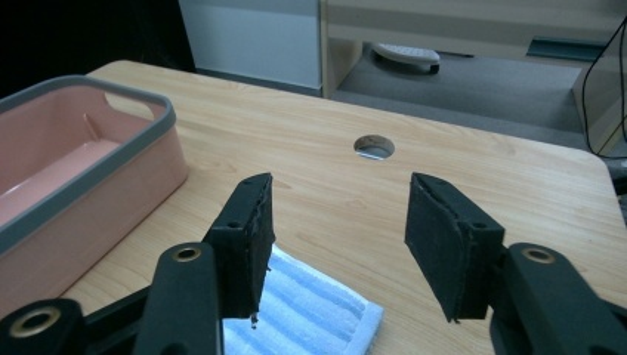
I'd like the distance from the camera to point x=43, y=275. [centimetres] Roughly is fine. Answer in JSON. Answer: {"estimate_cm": 24}
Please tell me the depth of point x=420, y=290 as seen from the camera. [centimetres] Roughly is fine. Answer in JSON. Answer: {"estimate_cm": 26}
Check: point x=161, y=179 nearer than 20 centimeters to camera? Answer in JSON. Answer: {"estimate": false}
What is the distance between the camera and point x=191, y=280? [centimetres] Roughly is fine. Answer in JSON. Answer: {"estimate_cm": 6}
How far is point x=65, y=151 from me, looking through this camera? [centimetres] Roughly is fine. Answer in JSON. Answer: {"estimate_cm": 40}
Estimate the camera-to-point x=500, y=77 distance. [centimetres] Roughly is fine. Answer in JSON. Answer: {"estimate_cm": 171}
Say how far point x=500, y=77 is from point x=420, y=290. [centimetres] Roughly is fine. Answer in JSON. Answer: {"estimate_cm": 183}
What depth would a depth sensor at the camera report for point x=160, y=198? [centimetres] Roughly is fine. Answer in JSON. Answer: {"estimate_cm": 33}
